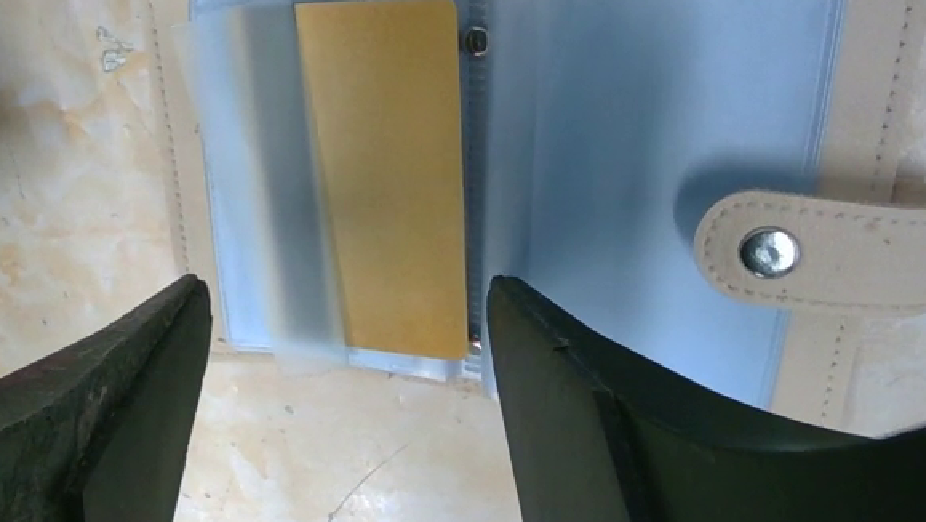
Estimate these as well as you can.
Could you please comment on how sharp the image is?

Slightly soft, but clear enough to make out.

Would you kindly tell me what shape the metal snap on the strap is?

The metal snap is round.

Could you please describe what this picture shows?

Two dark gripper fingers reach over an open beige holder with clear plastic sleeves and a gold-colored card, lying on a pale, marbled surface.

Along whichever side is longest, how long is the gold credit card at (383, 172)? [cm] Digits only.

8.5

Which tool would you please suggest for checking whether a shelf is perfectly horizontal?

A spirit level.

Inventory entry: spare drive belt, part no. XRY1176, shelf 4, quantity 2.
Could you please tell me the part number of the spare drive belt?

XRY1176

